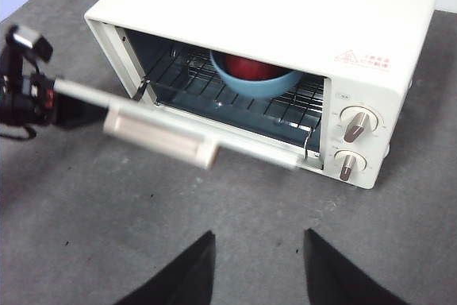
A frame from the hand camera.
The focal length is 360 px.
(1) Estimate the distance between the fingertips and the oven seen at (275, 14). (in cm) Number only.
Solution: 30.9
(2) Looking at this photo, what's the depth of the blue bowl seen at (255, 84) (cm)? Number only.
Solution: 41.6
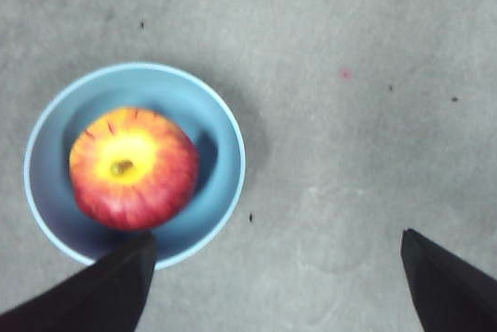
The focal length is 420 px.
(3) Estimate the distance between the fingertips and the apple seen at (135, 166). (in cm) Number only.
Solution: 13.2
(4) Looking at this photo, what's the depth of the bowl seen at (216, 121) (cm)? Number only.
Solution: 27.0
